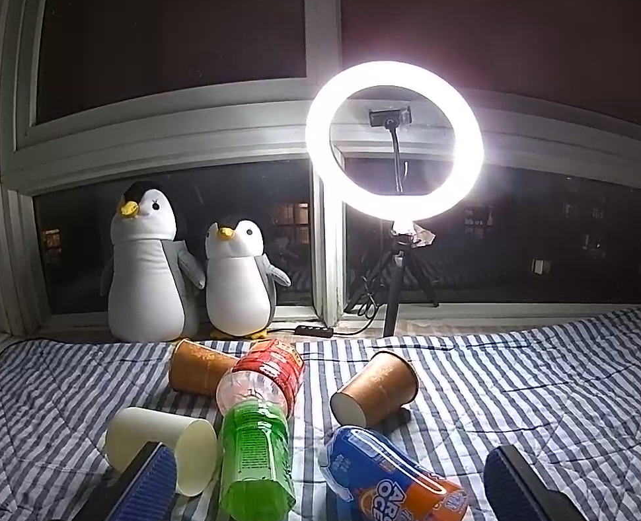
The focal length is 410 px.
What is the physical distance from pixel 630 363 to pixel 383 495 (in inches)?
20.35

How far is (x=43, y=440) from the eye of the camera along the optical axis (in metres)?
0.39

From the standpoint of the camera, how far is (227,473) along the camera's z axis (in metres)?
0.30

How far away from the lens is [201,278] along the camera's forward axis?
704 mm

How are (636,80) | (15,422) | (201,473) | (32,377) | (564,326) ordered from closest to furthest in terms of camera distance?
(201,473), (15,422), (32,377), (564,326), (636,80)

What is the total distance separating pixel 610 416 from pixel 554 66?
68.5 centimetres

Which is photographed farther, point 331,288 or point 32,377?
point 331,288

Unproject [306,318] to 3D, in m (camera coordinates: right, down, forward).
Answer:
(-0.026, 0.112, 0.787)

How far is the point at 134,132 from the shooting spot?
694 millimetres

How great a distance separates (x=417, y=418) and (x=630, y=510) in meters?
0.27

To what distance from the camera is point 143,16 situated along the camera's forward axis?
665 mm

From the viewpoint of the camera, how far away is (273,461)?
0.31 metres

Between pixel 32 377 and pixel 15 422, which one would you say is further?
pixel 32 377

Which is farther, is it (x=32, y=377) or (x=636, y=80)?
(x=636, y=80)

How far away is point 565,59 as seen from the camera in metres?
0.68

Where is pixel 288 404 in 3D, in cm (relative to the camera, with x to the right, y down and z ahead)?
(-3.4, 15.0, 40.6)

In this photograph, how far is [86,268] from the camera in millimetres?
817

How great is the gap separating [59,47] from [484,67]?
34.53 inches

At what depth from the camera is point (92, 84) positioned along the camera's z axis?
2.279 feet

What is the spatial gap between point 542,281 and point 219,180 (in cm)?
71.2

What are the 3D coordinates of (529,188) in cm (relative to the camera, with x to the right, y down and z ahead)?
(42.9, -16.4, 76.5)

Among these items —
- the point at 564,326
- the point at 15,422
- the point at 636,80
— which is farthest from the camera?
the point at 636,80

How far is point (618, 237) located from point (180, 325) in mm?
974
